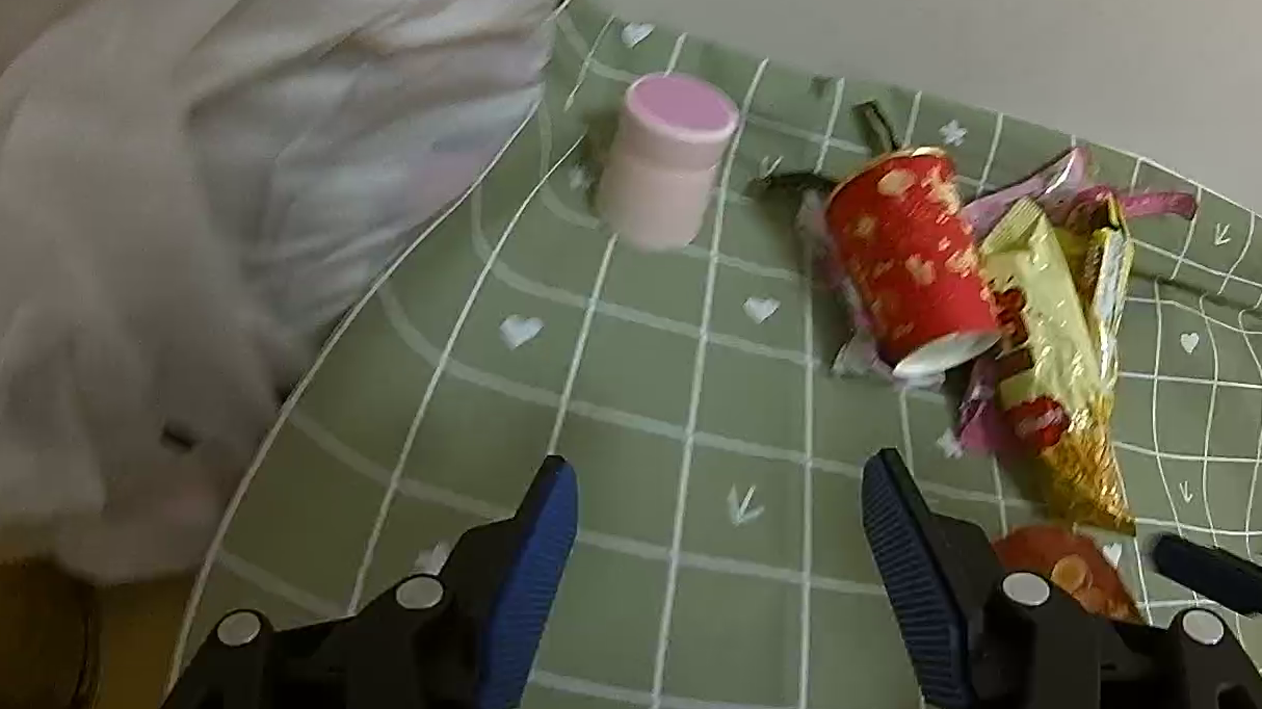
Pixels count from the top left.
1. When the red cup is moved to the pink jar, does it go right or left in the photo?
left
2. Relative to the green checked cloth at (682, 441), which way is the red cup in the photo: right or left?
right
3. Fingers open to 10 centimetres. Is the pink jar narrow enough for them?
yep
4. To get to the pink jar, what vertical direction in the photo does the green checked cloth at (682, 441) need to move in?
up
